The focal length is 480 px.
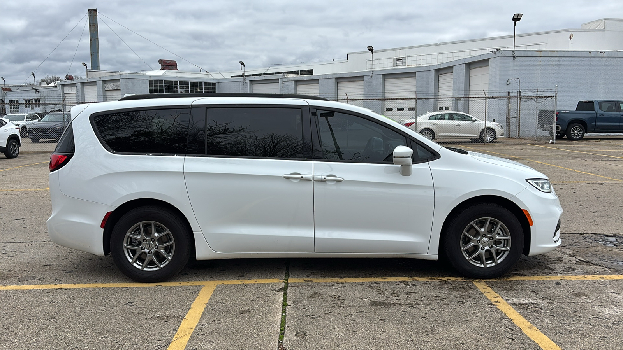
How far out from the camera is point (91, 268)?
5.00 m

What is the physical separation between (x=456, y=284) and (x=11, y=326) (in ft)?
12.0

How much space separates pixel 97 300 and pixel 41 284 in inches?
31.9

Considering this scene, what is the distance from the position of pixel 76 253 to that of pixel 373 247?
3466mm

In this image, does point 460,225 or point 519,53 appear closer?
point 460,225

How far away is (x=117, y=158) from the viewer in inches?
174

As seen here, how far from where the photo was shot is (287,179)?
433 cm

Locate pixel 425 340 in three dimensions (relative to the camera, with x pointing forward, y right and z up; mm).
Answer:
(3357, 791, -1145)

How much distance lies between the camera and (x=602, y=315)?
3.76 m

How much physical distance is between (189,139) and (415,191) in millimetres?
2112

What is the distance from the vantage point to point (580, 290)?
14.1ft

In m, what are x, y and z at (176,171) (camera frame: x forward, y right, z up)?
(4.36, -1.21, 0.03)

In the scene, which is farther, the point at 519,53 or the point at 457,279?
the point at 519,53

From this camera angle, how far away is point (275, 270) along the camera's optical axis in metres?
4.88

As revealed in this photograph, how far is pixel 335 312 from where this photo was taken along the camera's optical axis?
383 cm

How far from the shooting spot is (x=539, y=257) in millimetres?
5332

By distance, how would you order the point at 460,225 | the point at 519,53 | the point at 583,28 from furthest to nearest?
the point at 583,28 → the point at 519,53 → the point at 460,225

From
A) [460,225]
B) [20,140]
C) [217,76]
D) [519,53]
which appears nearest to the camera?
[460,225]

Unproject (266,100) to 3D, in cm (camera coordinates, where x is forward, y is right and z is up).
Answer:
(452, -42, 69)

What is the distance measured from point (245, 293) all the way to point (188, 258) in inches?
25.9

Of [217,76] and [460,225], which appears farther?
[217,76]

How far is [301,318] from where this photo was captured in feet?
12.2

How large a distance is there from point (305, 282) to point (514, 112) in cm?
2476
